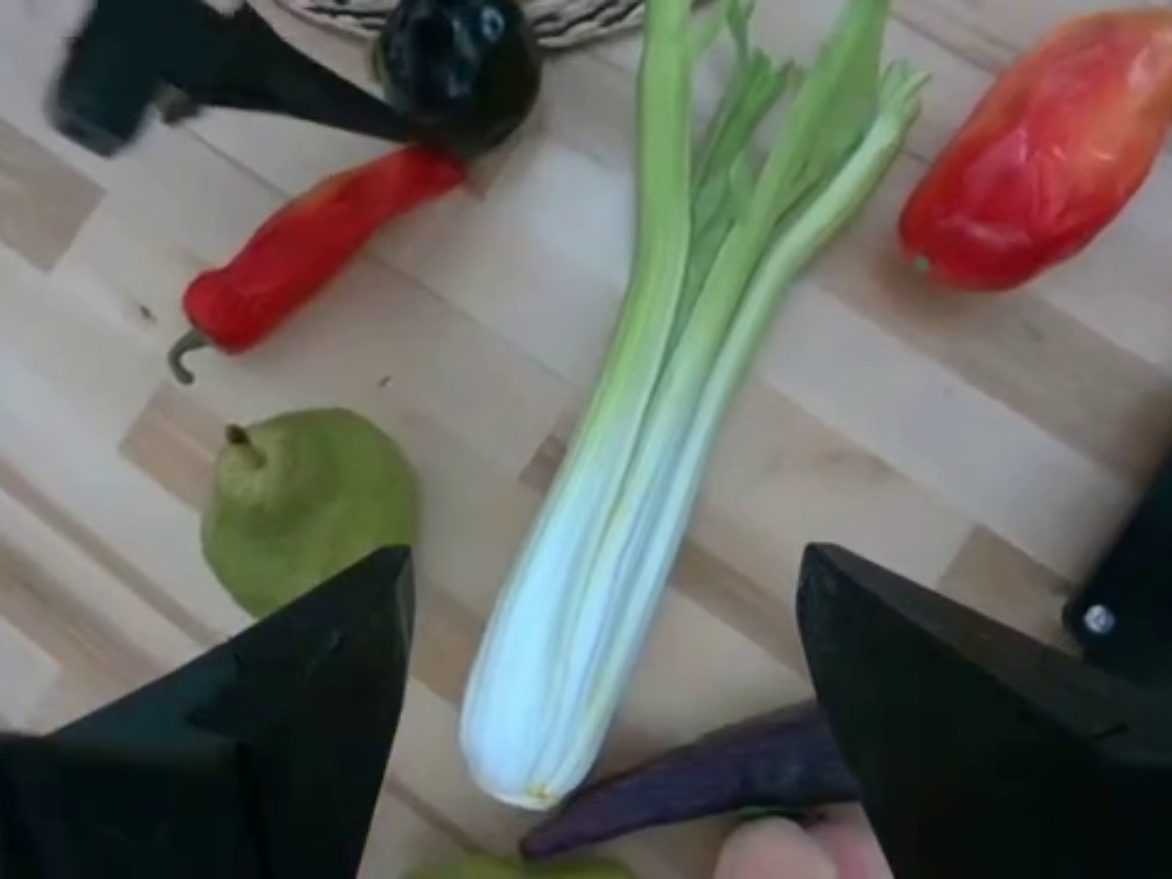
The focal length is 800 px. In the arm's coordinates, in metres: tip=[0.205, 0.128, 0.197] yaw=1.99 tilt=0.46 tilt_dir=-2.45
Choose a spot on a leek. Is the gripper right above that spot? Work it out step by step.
Leek: pixel (741, 216)
Going straight down, the gripper lands at: (630, 531)
Offset right in the image ≈ 0.040 m
Offset up in the image ≈ 0.112 m
Image right, in the arm's axes = (cos(yaw), sin(yaw)) = (cos(1.99), sin(1.99)) = (-0.407, 0.913)
Image up, in the arm's axes = (-sin(yaw), cos(yaw)) = (-0.913, -0.407)
Move = offset right × image right + offset up × image up = 0.040 × (-0.407, 0.913) + 0.112 × (-0.913, -0.407) = (-0.119, -0.009) m
Target = tip + move = (0.205, 0.128) + (-0.119, -0.009) = (0.086, 0.119) m
Length of the move = √((-0.119)² + (-0.009)²) = 0.119 m
Lined up (within 0.02 m)? 0.119 ≥ 0.02, so no
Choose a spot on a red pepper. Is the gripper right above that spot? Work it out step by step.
Red pepper: pixel (247, 294)
Going straight down, the gripper lands at: (630, 531)
Offset right in the image ≈ -0.147 m
Offset up in the image ≈ 0.091 m
Image right, in the arm's axes = (cos(yaw), sin(yaw)) = (cos(1.99), sin(1.99)) = (-0.407, 0.913)
Image up, in the arm's axes = (-sin(yaw), cos(yaw)) = (-0.913, -0.407)
Move = offset right × image right + offset up × image up = -0.147 × (-0.407, 0.913) + 0.091 × (-0.913, -0.407) = (-0.023, -0.171) m
Target = tip + move = (0.205, 0.128) + (-0.023, -0.171) = (0.182, -0.043) m
Length of the move = √((-0.023)² + (-0.171)²) = 0.173 m
Lined up (within 0.02 m)? 0.173 ≥ 0.02, so no
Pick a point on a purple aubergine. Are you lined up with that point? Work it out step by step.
Purple aubergine: pixel (763, 765)
Going straight down, the gripper lands at: (630, 531)
Offset right in the image ≈ 0.046 m
Offset up in the image ≈ -0.082 m
Image right, in the arm's axes = (cos(yaw), sin(yaw)) = (cos(1.99), sin(1.99)) = (-0.407, 0.913)
Image up, in the arm's axes = (-sin(yaw), cos(yaw)) = (-0.913, -0.407)
Move = offset right × image right + offset up × image up = 0.046 × (-0.407, 0.913) + (-0.082) × (-0.913, -0.407) = (0.056, 0.075) m
Target = tip + move = (0.205, 0.128) + (0.056, 0.075) = (0.261, 0.203) m
Length of the move = √(0.056² + 0.075²) = 0.094 m
Lined up (within 0.02 m)? 0.094 ≥ 0.02, so no
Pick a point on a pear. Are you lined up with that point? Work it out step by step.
Pear: pixel (313, 504)
Going straight down, the gripper lands at: (630, 531)
Offset right in the image ≈ -0.100 m
Offset up in the image ≈ 0.009 m
Image right, in the arm's axes = (cos(yaw), sin(yaw)) = (cos(1.99), sin(1.99)) = (-0.407, 0.913)
Image up, in the arm's axes = (-sin(yaw), cos(yaw)) = (-0.913, -0.407)
Move = offset right × image right + offset up × image up = -0.100 × (-0.407, 0.913) + 0.009 × (-0.913, -0.407) = (0.032, -0.095) m
Target = tip + move = (0.205, 0.128) + (0.032, -0.095) = (0.237, 0.033) m
Length of the move = √(0.032² + (-0.095)²) = 0.100 m
Lined up (within 0.02 m)? 0.100 ≥ 0.02, so no
